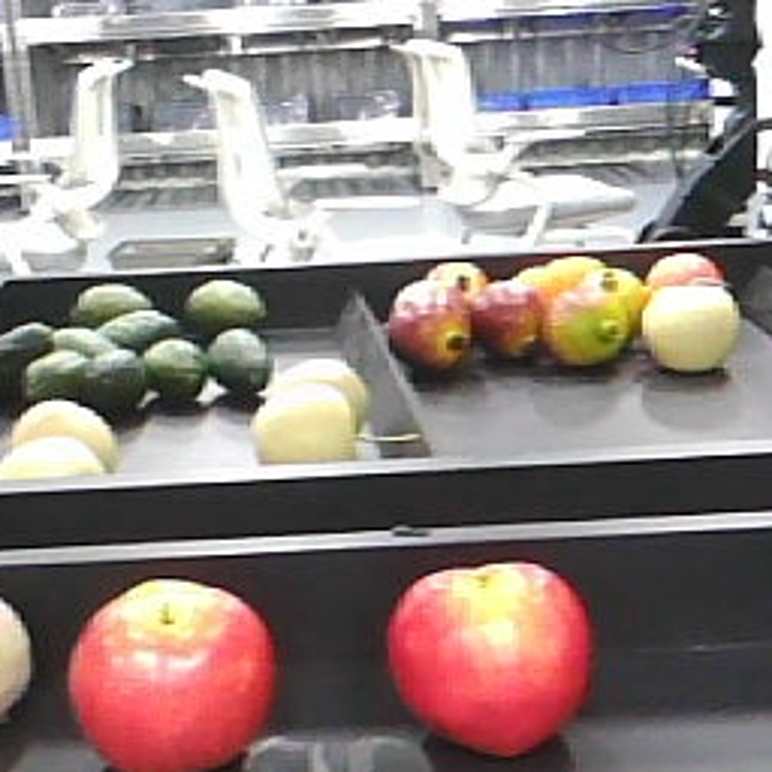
The distance between the lens and the dark red apple seen at <493, 646> is sixty-nine centimetres.
The true width of the dark red apple seen at <493, 646> is ten centimetres.
